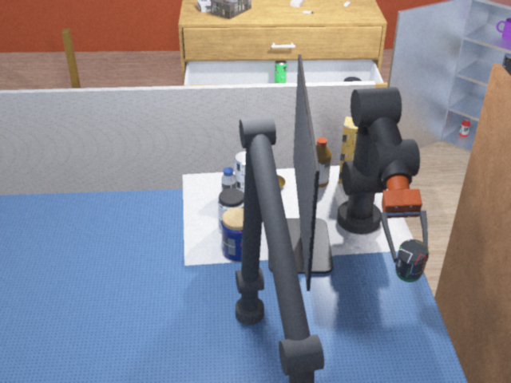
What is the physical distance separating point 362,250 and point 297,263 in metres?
0.189

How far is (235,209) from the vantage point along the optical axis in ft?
5.374

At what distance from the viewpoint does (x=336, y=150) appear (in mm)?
2275

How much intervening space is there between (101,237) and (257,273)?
1.801 feet

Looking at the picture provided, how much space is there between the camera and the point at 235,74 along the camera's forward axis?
292.5cm

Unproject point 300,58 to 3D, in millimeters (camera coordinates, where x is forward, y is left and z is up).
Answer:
(1639, -118, 348)

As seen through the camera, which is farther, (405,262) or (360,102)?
(360,102)

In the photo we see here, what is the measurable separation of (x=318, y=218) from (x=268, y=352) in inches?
19.32

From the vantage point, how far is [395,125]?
1.536 meters

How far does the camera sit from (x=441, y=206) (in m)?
3.010

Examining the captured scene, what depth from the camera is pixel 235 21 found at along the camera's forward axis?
272.8 cm

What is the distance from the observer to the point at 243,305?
1470 millimetres

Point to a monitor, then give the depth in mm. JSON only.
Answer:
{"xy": [306, 194], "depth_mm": 1412}

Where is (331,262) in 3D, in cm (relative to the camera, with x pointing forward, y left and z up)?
(164.3, -20.0, -18.5)

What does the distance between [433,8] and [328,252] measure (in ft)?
5.638

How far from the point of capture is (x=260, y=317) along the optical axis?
4.860ft

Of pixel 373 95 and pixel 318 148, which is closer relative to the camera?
pixel 373 95

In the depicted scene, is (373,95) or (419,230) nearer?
(373,95)
